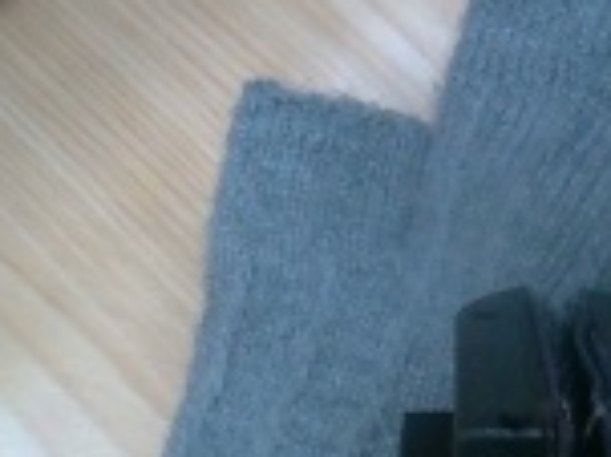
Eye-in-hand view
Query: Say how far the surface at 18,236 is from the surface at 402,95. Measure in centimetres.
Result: 7.8 cm.
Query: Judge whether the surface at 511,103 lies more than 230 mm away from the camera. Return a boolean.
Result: False
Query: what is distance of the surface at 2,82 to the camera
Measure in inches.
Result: 7.7 in.
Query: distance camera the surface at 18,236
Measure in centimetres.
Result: 18.0 cm.
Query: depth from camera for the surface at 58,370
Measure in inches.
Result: 6.5 in.
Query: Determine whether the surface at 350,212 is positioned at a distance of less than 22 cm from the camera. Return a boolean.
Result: True
